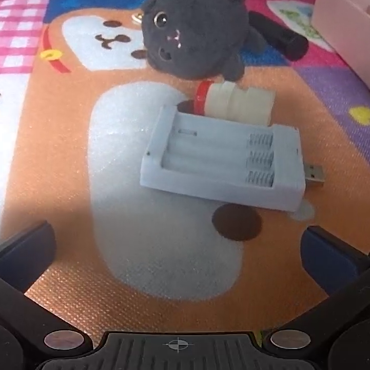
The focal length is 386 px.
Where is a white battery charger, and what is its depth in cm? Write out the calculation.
Location: (220, 158)
Endpoints: (147, 146), (305, 173)
Size in the image = √((305 - 147)² + (173 - 146)²) = 160 px
Physical size ≈ 7.5 cm
Depth = focal length × physical size / size in the image = 386 × 7.5 / 160 = 18.1 cm
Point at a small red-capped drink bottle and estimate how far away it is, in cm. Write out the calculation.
Location: (240, 101)
Endpoints: (204, 96), (272, 109)
Size in the image = √((272 - 204)² + (109 - 96)²) = 69 px
Physical size ≈ 3.8 cm
Depth = focal length × physical size / size in the image = 386 × 3.8 / 69 = 21.3 cm
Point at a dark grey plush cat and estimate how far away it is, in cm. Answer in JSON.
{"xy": [195, 29], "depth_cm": 22.0}
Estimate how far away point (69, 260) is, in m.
0.146
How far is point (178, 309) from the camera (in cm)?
13.4
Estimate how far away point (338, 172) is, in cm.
20.0
